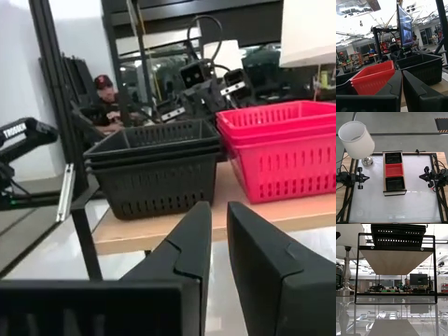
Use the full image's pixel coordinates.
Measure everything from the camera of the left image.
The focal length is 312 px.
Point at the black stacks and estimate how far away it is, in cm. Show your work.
Position in the image: (161, 173)
Edges: (96, 178), (216, 162)
Apparent span = √((216 - 96)² + (178 - 162)²) = 121 px
True span ≈ 9.5 cm
Depth = focal length · true span / apparent span = 312 · 9.5 / 121 = 24.5 cm
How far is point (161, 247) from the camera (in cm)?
7.3
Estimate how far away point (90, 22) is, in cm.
241.2
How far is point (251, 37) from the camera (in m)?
2.004
